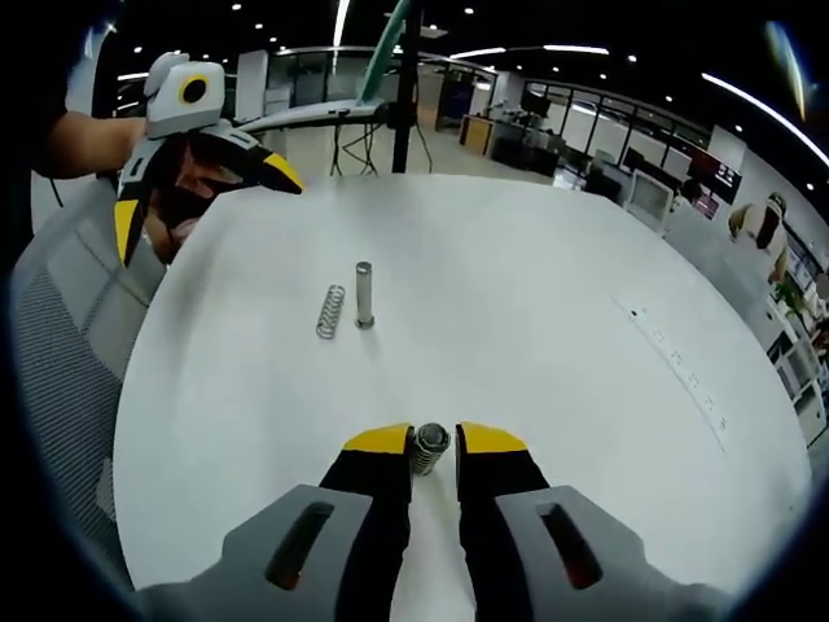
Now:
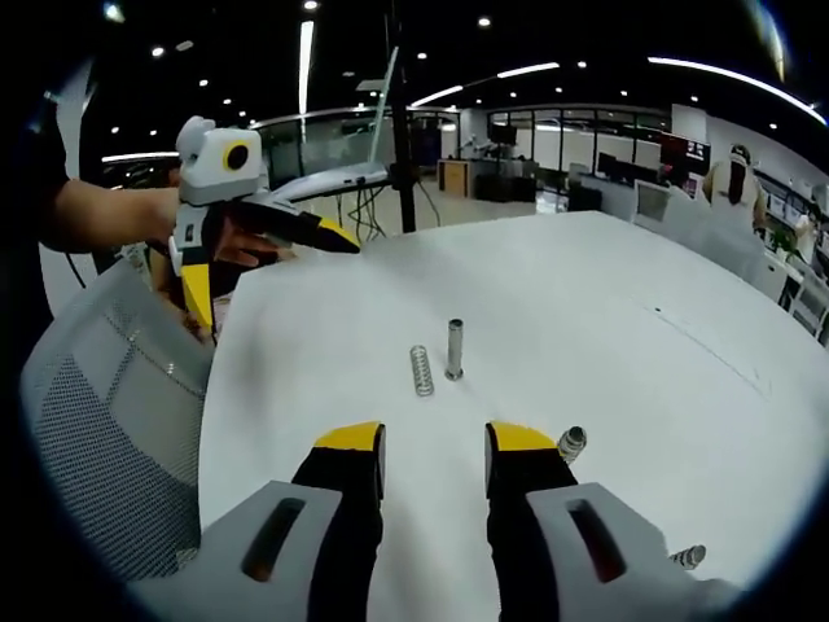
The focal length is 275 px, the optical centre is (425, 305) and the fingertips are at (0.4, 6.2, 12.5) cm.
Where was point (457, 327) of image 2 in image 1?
[366, 271]
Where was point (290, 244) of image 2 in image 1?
[239, 177]
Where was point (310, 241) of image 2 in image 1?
[255, 176]
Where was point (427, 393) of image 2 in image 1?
[329, 336]
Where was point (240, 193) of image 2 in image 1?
[196, 125]
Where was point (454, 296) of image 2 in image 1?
[405, 244]
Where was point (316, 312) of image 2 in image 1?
[263, 243]
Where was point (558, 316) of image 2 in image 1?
[513, 290]
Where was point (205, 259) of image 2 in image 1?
[139, 195]
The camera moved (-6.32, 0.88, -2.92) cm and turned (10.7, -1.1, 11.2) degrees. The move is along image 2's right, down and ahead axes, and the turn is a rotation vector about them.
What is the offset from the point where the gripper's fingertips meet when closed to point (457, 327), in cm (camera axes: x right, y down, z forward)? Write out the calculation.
Match in image 1: (366, 271)
Lens distortion: small
With the camera's turn undone = (366, 271) rotated by (-10.7, 1.1, -11.2) degrees = (371, 334)
Disparity in x = 371 - 457 = -86 px
Pixels from centre = 371 - 425 = -54 px
Depth = (focal length * move right - pixels from centre * move ahead) / disparity = (275 * (-6.32) - (-54) * (-2.92)) / (-86) = (-1738 - 157.68) / (-86) = -1895.68 / (-86) = 22.0 cm
Right of the camera = (x - centre x) * depth / focal length = (457 - 425) * 22.0 / 275 = 2.6 cm
Down from the camera = (y - centre y) * depth / focal length = (327 - 305) * 22.0 / 275 = 1.8 cm
Offset = (right, down, depth) - fingertips = (2.6, 1.8, 22.0) - (0.4, 6.2, 12.5) = (2.2, -4.4, 9.5) cm
If I closed now, would that point be between the fingertips? no
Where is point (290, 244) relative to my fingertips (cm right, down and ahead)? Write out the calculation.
Match in image 1: (239, 177)
Lens distortion: too large to triangulate
Estimated depth ~ 24.1 cm
Right of the camera ~ -13.2 cm
Down from the camera ~ -6.0 cm
Offset = (right, down, depth) - fingertips = (-13.2, -6.0, 24.1) - (0.4, 6.2, 12.5) = (-13.6, -12.2, 11.6) cm
If I closed now, would that point be between the fingertips? no
